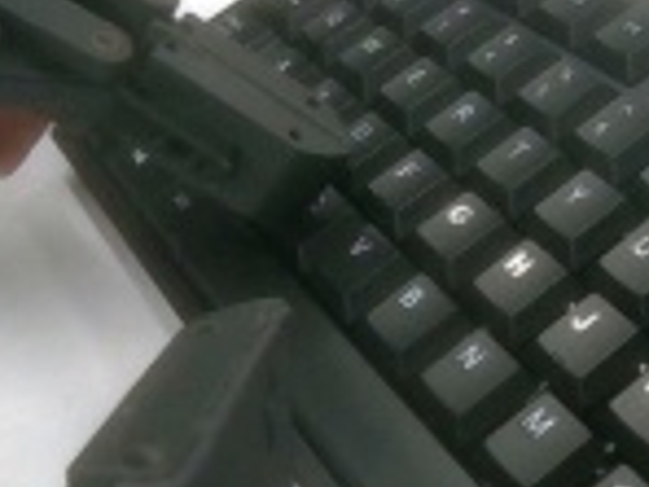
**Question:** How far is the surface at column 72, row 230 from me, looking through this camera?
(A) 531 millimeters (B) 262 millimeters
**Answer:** B

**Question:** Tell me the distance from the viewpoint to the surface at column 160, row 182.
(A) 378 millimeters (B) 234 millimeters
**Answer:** B

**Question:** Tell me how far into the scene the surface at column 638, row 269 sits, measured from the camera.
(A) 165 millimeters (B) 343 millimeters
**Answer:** A

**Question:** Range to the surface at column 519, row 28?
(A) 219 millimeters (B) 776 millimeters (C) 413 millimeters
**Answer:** A

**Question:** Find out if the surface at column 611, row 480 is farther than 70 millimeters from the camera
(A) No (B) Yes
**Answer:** B

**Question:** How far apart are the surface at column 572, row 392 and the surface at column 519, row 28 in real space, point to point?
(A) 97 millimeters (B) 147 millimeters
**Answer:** A

